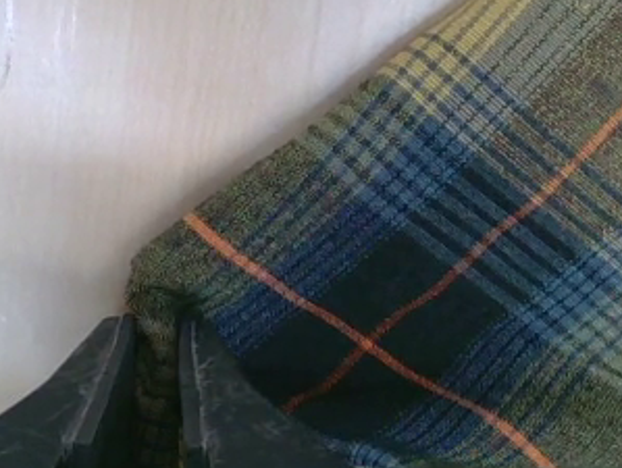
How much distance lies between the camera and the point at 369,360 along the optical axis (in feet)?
0.507

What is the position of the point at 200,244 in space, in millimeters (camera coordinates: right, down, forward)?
(-20, 2, 143)

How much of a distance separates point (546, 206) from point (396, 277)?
0.029 m

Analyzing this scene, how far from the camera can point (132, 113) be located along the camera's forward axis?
5.47 inches

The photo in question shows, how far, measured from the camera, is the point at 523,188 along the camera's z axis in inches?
5.91

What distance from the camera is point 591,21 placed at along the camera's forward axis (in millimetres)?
147

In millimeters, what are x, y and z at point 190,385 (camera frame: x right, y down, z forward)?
(-16, 20, 107)

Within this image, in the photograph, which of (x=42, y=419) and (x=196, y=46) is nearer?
(x=42, y=419)

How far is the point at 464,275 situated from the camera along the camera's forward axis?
15.3cm

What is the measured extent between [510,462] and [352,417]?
3.2 cm

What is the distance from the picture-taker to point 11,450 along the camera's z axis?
0.265 feet

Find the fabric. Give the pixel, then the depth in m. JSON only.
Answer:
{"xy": [600, 192], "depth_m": 0.153}

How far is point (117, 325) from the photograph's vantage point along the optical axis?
0.435 ft

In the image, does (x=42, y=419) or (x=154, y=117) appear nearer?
(x=42, y=419)

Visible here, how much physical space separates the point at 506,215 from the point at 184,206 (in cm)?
5.7

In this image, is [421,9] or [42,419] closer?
[42,419]

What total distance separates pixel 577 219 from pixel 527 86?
26mm

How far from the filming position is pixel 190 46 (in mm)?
138
